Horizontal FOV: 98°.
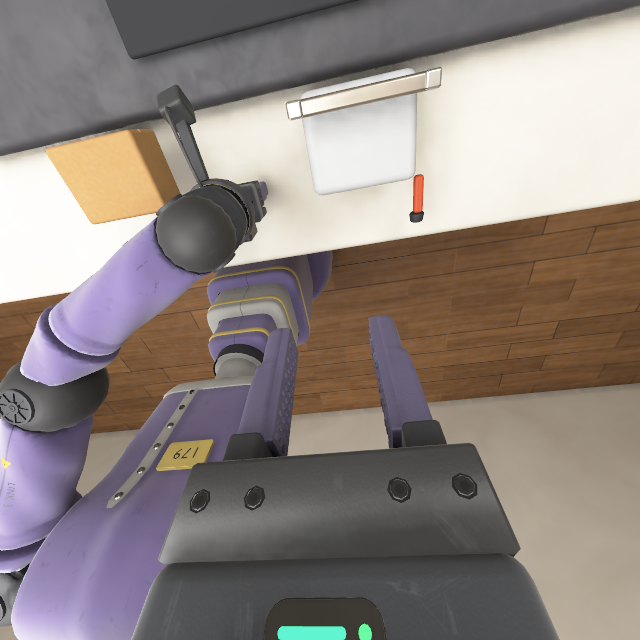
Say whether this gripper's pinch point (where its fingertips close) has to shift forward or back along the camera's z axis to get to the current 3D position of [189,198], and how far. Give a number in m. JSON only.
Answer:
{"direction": "forward", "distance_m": 0.091}

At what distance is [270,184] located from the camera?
39.4 cm

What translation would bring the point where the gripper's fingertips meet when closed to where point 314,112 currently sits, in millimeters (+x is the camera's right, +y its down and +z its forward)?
(-11, -200, 127)

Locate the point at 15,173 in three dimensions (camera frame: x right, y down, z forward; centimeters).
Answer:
(-43.2, -20.8, 39.2)

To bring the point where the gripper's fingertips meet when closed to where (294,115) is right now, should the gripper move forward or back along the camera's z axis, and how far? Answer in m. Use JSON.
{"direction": "forward", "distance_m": 0.125}

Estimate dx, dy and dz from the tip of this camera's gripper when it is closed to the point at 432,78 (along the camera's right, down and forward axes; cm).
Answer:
(9.2, -21.6, 10.9)

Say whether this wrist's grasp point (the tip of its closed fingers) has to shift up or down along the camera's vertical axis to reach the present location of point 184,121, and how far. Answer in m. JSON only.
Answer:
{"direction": "up", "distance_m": 0.192}

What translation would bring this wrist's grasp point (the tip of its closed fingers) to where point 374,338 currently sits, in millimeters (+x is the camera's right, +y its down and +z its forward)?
(16, 0, -19)

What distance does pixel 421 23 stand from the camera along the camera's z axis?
0.278m

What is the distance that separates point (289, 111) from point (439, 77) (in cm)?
13.3

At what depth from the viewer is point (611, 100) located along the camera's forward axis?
333 mm

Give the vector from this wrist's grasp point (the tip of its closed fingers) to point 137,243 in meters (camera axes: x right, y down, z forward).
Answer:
(-0.154, -0.069, 0.095)

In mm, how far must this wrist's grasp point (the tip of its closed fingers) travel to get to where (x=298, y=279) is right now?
651

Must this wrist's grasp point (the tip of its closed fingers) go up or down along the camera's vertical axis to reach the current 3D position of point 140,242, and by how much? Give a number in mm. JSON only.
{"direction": "up", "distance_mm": 70}

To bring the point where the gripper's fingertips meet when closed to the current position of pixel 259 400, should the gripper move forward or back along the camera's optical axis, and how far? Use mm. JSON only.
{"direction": "back", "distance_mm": 35}

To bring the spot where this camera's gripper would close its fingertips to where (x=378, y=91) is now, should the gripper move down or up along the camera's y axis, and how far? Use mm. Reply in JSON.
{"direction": "up", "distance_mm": 212}

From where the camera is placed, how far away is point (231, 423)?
403 millimetres

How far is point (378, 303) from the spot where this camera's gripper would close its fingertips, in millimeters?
1274
